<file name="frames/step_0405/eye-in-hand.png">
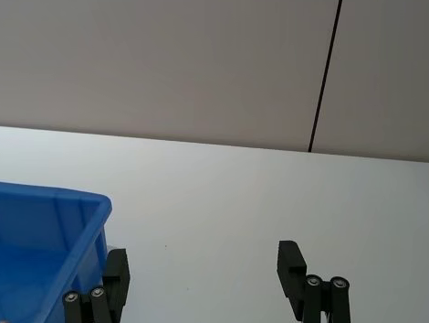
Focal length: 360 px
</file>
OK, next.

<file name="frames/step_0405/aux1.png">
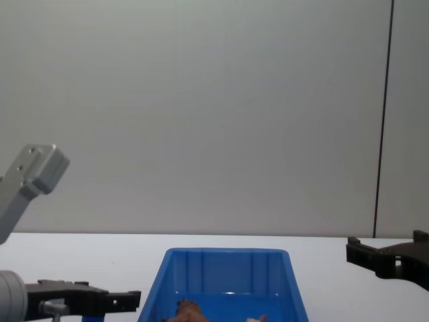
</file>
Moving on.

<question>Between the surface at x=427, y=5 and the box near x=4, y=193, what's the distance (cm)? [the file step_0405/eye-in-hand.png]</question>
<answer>Approximately 49.3 cm.</answer>
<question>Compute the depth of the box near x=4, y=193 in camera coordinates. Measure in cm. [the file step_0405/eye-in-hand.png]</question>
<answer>The box near x=4, y=193 sits about 31.4 cm away.</answer>
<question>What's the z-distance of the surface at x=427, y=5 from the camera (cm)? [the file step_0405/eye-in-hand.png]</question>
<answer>Its depth is about 42.4 cm.</answer>
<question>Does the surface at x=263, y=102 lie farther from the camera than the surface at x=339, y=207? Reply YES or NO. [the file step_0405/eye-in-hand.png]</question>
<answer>YES</answer>
